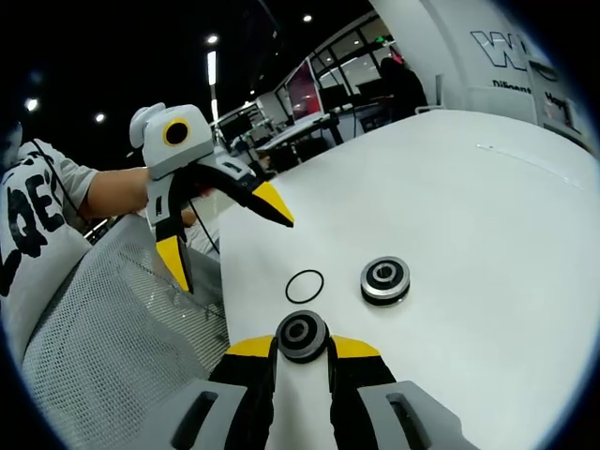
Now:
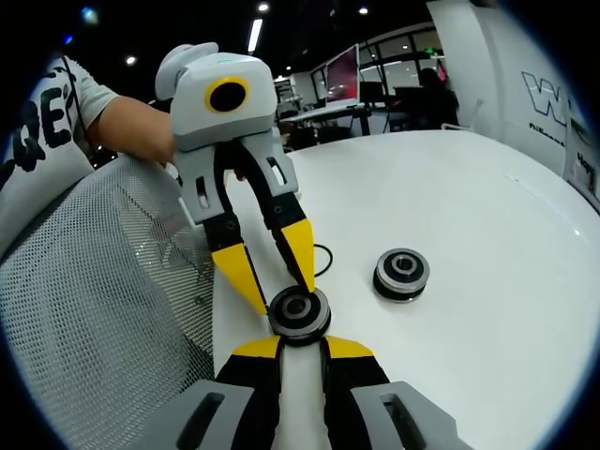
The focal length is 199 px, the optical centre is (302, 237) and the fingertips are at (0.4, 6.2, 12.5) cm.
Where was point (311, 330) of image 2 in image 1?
[312, 348]
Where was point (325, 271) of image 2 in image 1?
[319, 293]
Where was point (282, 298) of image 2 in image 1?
[285, 325]
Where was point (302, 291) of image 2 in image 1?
[299, 315]
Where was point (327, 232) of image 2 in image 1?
[316, 256]
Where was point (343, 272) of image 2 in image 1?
[335, 290]
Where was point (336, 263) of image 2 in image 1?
[327, 284]
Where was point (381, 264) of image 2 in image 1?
[364, 278]
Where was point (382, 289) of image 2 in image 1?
[369, 299]
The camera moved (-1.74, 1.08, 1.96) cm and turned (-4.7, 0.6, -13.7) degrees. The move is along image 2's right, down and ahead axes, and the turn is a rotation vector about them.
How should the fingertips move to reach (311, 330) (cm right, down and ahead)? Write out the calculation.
Match in image 1: (312, 348)
Lens distortion: too large to triangulate
Depth by eye: about 11.2 cm
Right of the camera: about 0.5 cm
Down from the camera: about 5.7 cm
Offset = (right, down, depth) - fingertips = (0.5, 5.7, 11.2) - (0.4, 6.2, 12.5) = (0.1, -0.5, -1.3) cm
If I closed now, would that point be between the fingertips? yes
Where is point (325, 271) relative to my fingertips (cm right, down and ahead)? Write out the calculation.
Match in image 1: (319, 293)
Lens distortion: small
Without the rotation = (319, 293) rotated by (4.7, -0.6, 13.7) degrees = (305, 278)
Shift in x = 305 - 325 = -20 px
Pixels from centre = 305 - 302 = 3 px
Depth = (focal length * move right - pixels from centre * move ahead) / shift = (199 * (-1.74) - 3 * 1.96) / (-20) = (-346.26 - 5.88) / (-20) = -352.14 / (-20) = 17.6 cm
Right of the camera = (x - centre x) * depth / focal length = (325 - 302) * 17.6 / 199 = 2.0 cm
Down from the camera = (y - centre y) * depth / focal length = (271 - 237) * 17.6 / 199 = 3.0 cm
Offset = (right, down, depth) - fingertips = (2.0, 3.0, 17.6) - (0.4, 6.2, 12.5) = (1.6, -3.2, 5.1) cm
If I closed now, would that point be between the fingertips? no
